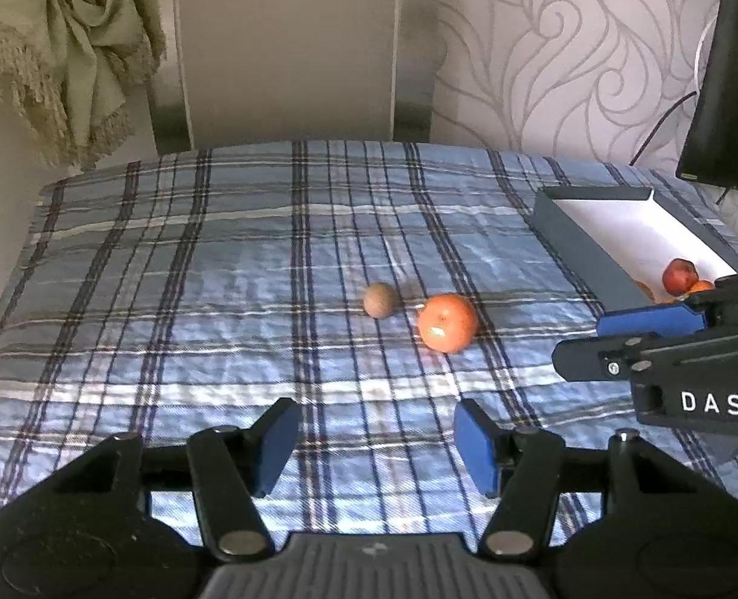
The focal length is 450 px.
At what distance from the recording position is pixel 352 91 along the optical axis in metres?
0.564

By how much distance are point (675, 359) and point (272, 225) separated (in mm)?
362

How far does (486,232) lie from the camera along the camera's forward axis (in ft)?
1.383

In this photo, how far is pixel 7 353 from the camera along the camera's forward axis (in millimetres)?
279

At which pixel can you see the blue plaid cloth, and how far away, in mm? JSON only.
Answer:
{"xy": [166, 299], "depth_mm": 334}

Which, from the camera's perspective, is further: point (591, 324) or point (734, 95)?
point (734, 95)

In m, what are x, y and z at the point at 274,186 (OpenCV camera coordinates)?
(-0.099, -0.119, 0.460)

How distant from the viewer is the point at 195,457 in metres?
0.085

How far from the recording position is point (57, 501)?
61 millimetres

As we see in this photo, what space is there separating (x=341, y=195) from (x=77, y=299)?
0.276 metres

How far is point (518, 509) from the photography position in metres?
0.070

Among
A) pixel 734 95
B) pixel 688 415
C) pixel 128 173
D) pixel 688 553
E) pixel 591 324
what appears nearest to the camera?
pixel 688 553

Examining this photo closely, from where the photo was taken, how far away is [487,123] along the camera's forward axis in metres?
0.656

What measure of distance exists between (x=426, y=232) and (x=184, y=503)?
30.8cm

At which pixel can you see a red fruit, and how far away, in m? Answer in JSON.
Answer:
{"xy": [679, 274], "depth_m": 0.329}

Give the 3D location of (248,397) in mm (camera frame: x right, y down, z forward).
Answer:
(-74, 60, 268)

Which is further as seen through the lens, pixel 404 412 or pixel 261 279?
pixel 261 279

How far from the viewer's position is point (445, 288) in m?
0.350

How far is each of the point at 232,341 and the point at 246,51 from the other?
0.418 metres
